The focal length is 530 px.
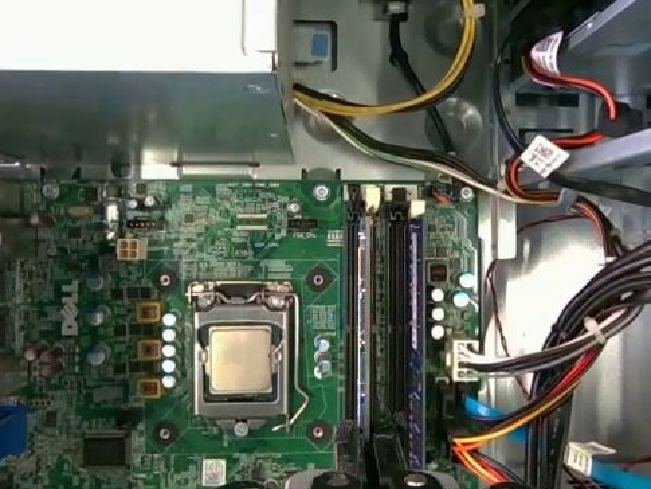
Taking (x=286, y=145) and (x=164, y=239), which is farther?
(x=164, y=239)

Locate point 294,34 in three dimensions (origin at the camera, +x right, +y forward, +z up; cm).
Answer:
(-1.6, 27.4, 10.9)

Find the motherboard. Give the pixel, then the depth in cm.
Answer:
(82,255), 26.2 cm

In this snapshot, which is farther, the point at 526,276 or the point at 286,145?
the point at 526,276

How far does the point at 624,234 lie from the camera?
0.743 feet

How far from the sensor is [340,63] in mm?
276

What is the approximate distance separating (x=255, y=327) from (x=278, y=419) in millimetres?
48

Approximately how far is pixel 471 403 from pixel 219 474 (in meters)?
0.13

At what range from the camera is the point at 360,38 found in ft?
0.91

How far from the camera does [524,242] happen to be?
11.11 inches

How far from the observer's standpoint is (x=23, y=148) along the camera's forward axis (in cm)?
22.7

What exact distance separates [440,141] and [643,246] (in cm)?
10.9

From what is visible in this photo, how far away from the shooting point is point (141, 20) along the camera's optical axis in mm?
121

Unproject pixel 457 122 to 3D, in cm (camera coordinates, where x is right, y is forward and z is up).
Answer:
(6.9, 27.8, 6.4)

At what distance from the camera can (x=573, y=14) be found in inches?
8.04

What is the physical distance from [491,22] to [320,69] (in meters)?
0.09

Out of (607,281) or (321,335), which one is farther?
(321,335)

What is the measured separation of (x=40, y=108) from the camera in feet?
0.52
